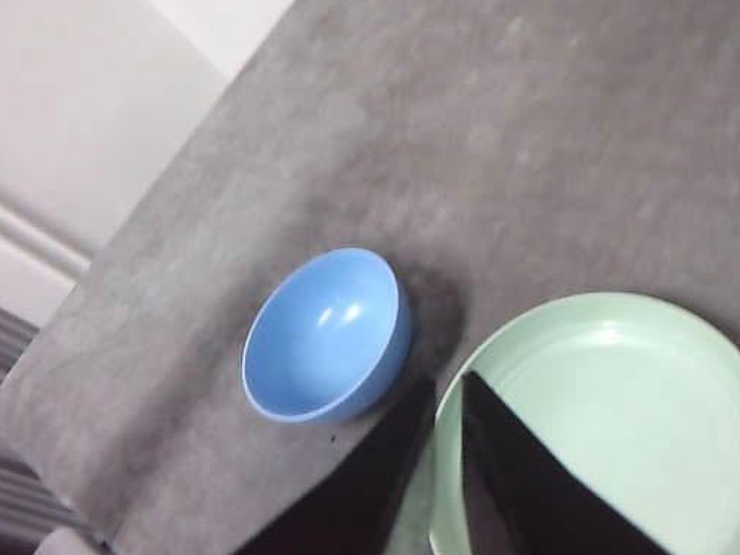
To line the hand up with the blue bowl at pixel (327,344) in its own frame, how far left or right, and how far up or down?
The in-plane displacement from the gripper axis to the blue bowl at pixel (327,344) amounts to 9.5 cm left and 20.3 cm down.
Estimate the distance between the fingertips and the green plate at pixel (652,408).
The fingertips are 29.3 cm from the green plate at pixel (652,408).
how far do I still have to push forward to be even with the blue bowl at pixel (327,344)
36.2 cm.
